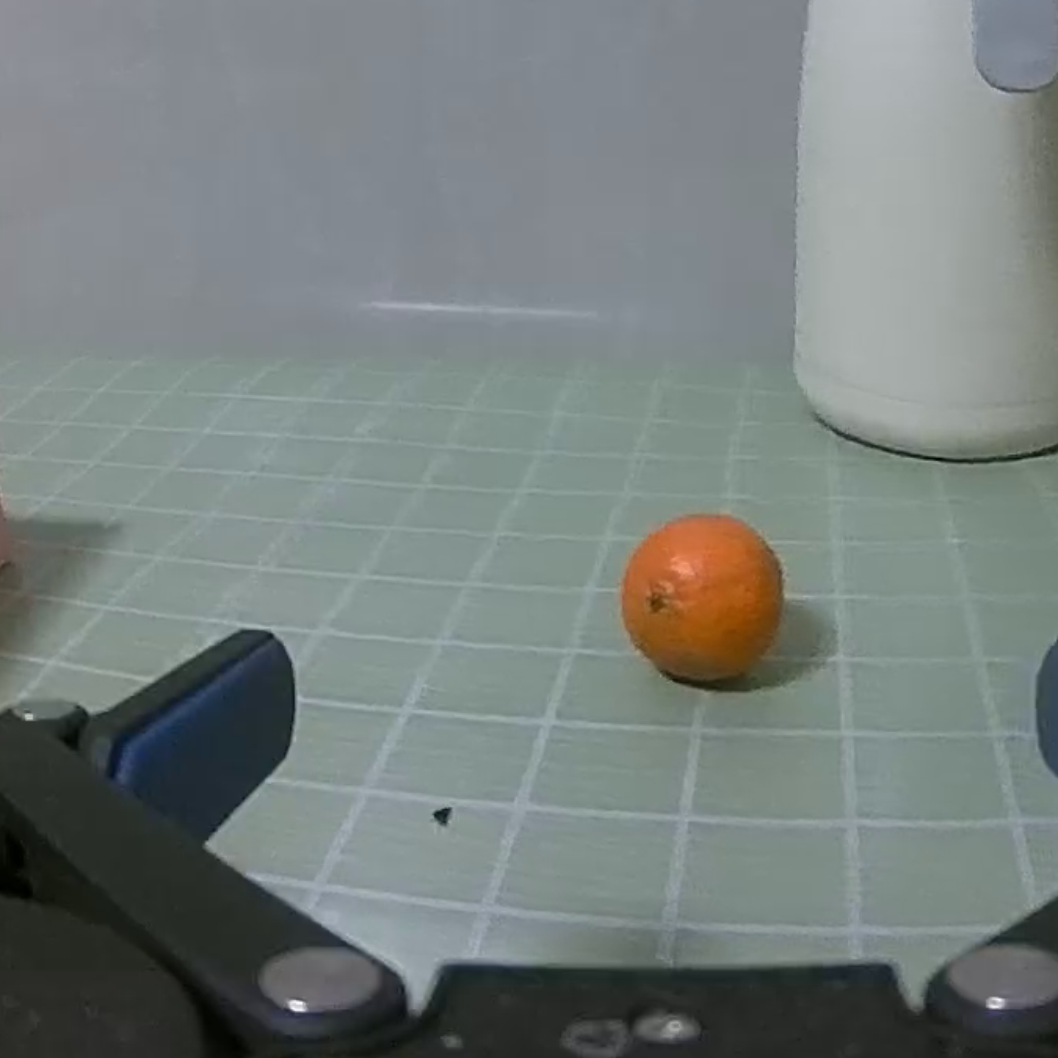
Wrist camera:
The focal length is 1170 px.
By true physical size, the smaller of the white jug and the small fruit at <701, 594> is the small fruit.
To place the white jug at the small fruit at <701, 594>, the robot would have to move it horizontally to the left in the image.
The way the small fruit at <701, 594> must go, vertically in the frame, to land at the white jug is up.
